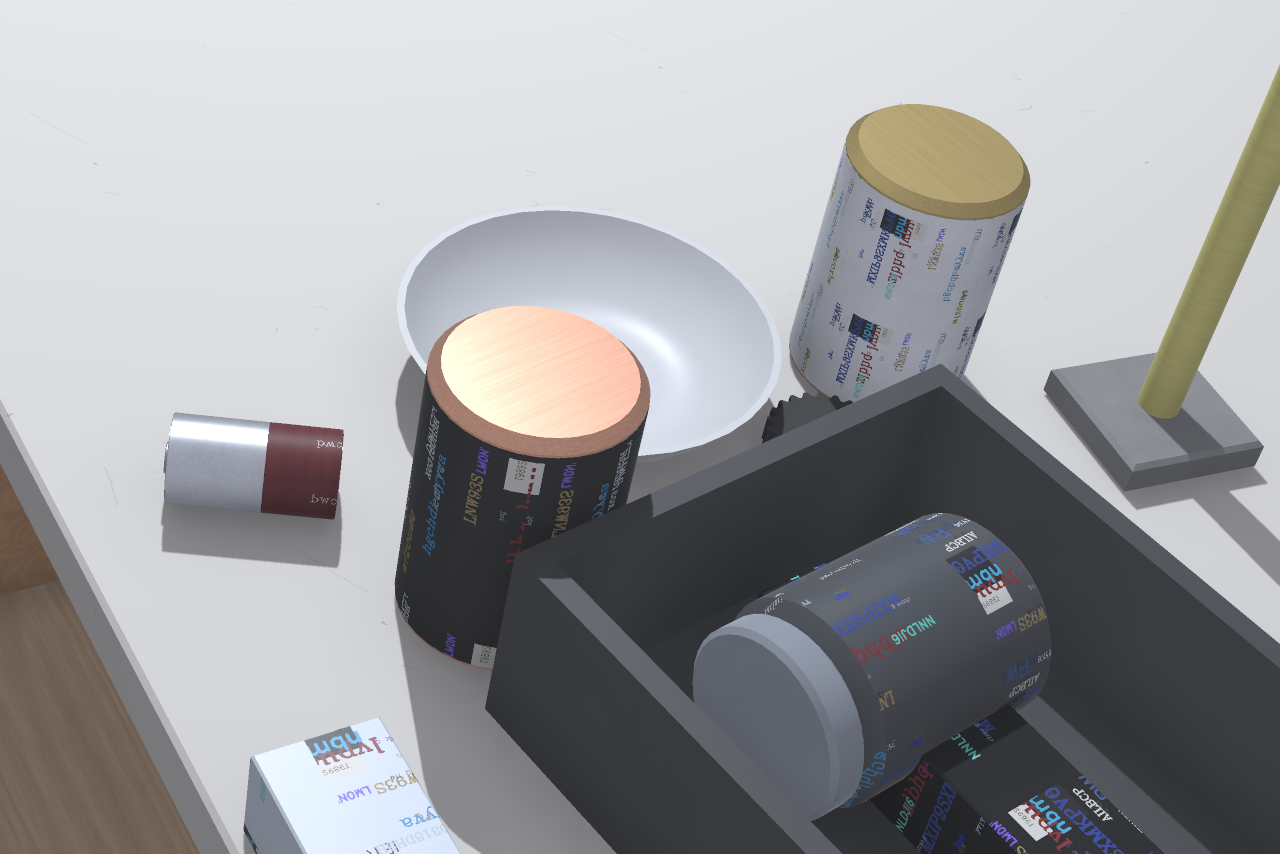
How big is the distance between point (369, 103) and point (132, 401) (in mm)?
234

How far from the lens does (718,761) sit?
2.196 feet

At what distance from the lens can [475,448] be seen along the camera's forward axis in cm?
71.5

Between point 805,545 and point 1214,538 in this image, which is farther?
point 1214,538

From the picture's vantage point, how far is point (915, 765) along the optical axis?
735 mm

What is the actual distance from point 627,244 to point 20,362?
25.1 cm

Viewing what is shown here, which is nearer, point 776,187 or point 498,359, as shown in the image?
point 498,359

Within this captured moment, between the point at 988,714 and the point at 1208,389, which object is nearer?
the point at 988,714

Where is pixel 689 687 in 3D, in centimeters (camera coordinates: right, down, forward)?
(1.7, 9.1, 78.8)

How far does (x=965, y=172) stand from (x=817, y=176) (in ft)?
0.606

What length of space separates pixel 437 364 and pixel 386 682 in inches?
4.59

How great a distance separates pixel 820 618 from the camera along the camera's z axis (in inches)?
28.28

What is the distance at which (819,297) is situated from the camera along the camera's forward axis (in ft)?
2.966

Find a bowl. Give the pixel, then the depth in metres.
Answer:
[620,289], 0.938 metres

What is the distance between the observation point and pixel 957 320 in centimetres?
89.0

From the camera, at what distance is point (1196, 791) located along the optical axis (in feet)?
2.593

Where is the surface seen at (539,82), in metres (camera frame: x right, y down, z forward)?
(-0.048, -0.163, 1.064)

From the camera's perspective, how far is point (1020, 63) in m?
1.157
